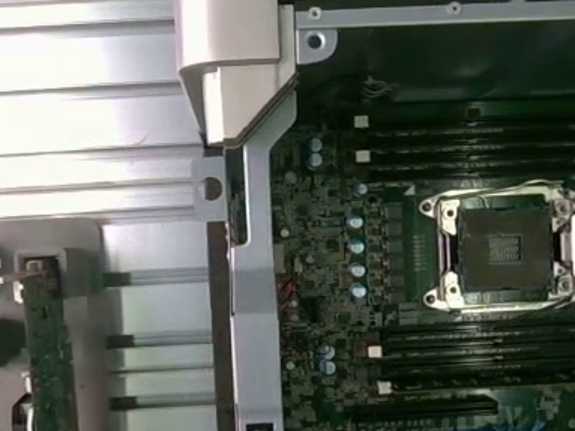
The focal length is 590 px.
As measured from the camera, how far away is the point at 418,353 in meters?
0.36

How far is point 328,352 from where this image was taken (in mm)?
346

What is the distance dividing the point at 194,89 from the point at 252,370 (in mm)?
110

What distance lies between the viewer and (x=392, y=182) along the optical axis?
36.6cm

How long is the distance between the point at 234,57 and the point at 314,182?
158 millimetres

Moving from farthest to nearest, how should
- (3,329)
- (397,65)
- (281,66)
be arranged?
(3,329), (397,65), (281,66)

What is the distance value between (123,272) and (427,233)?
19.0 cm

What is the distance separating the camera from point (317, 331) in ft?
1.17

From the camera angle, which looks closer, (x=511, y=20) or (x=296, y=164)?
(x=511, y=20)

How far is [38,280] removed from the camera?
0.30 m

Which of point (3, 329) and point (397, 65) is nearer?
point (397, 65)

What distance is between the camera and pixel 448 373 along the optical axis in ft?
1.18

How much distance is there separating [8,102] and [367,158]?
0.23 meters

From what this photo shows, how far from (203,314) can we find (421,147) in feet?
0.55

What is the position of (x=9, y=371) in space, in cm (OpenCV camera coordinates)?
(-17.6, 9.8, 35.6)

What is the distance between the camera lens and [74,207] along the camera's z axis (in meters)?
0.37

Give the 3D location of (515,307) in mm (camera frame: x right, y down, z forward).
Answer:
(139, 56, 364)

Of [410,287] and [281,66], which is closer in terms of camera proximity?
[281,66]

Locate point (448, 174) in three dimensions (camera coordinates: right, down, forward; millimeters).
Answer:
(97, -24, 368)

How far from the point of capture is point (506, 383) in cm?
35.9

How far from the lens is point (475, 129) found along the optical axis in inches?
14.58

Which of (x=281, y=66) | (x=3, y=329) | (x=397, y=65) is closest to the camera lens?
(x=281, y=66)

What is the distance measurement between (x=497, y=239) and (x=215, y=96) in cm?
22.0
